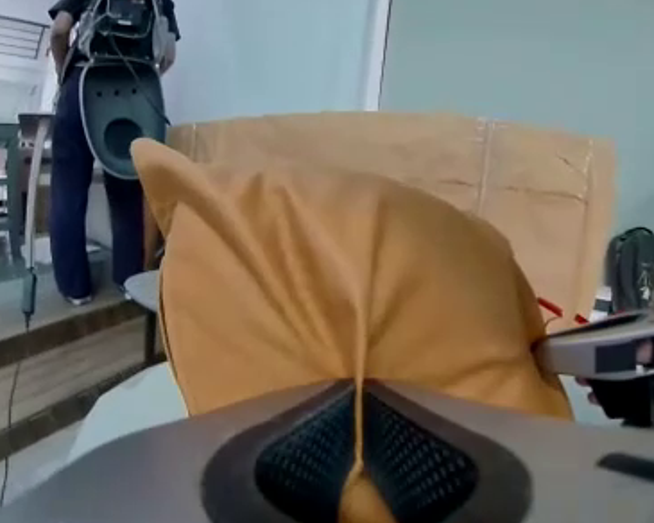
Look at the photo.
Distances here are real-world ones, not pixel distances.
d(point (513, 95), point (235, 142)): 1115 mm
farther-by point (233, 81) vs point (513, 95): 294 mm
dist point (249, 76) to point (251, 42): 175 mm
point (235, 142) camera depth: 1045 mm
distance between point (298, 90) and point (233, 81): 367 mm
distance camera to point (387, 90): 943 mm
